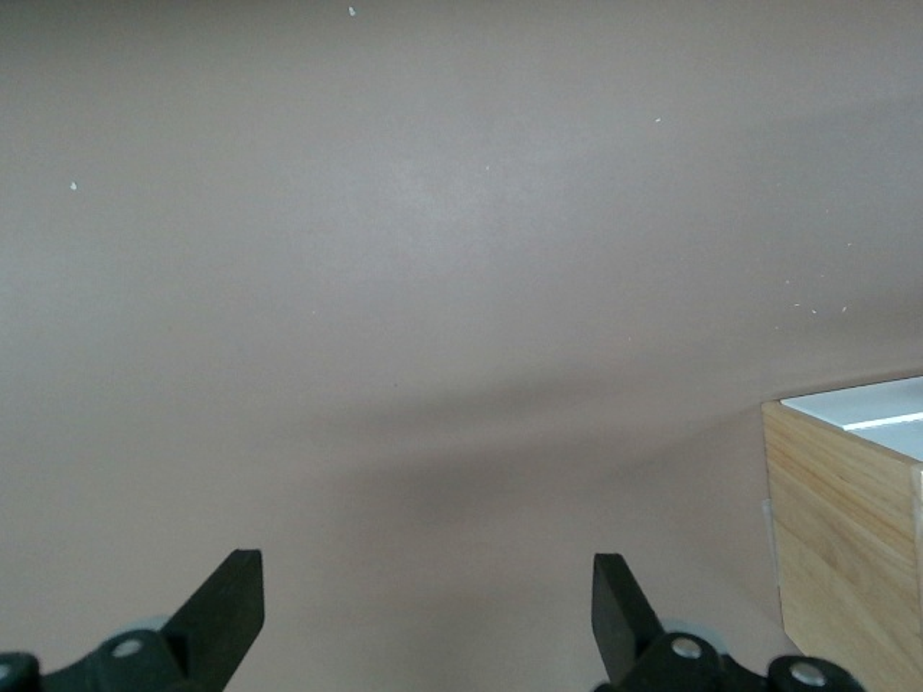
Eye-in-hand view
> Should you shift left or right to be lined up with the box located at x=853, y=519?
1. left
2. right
2
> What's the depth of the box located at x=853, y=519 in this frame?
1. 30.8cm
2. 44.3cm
2
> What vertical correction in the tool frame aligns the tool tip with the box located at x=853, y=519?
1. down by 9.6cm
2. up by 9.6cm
1
